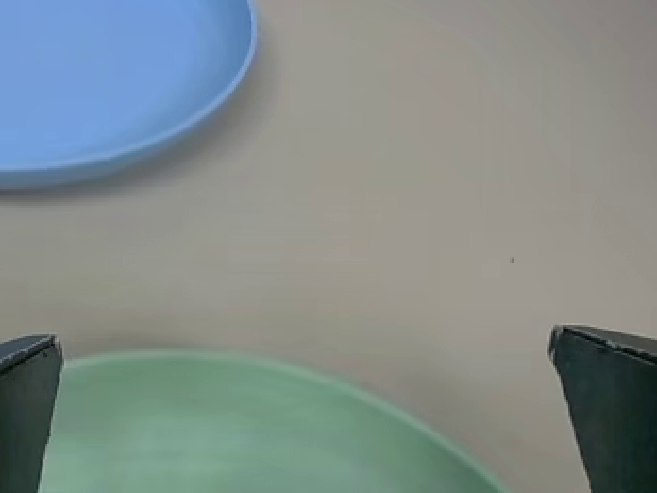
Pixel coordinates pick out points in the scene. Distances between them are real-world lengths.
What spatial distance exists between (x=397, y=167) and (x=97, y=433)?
0.15 meters

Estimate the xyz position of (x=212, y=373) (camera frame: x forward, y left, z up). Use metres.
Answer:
(0.175, 0.028, -0.030)

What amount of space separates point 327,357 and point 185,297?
0.04m

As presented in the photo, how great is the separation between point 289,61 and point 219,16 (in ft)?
0.10

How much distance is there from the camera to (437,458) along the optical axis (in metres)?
0.18

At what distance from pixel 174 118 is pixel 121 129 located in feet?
0.06

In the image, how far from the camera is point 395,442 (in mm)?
182

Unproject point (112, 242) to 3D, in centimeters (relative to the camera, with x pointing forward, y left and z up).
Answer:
(21.0, 6.2, 0.1)

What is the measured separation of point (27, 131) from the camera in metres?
0.23

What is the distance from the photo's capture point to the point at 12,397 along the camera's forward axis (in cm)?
8.0

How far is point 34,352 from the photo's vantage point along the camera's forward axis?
9.0 cm

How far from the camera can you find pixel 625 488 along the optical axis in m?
0.09

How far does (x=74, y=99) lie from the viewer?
245mm

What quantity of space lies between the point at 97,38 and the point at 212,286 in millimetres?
118

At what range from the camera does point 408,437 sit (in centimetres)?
18.2

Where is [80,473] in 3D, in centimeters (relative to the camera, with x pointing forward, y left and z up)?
(16.2, 5.6, -5.2)

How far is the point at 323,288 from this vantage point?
8.71 inches

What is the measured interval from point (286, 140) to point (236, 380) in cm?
10.9
